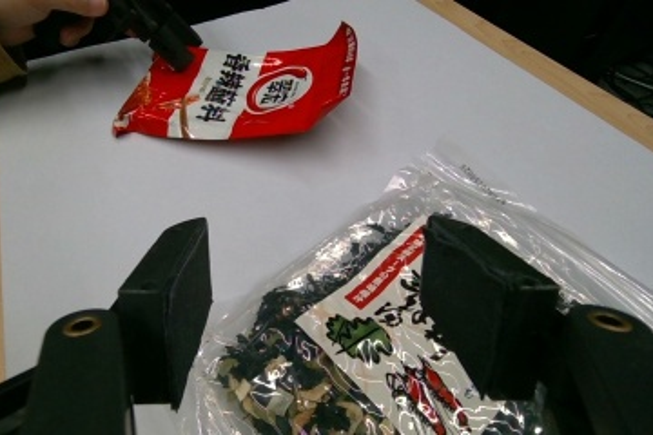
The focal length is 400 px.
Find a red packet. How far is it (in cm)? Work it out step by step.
Pixel: (238, 89)
Edges: (121, 111), (353, 72)
Size in the image = √((353 − 121)² + (111 − 72)²) = 235 px
True size ≈ 21.0 cm
Depth = focal length × true size / size in the image = 400 × 21.0 / 235 = 35.7 cm
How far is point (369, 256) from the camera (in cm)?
25.1
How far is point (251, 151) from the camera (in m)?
0.34
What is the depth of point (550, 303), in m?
0.07
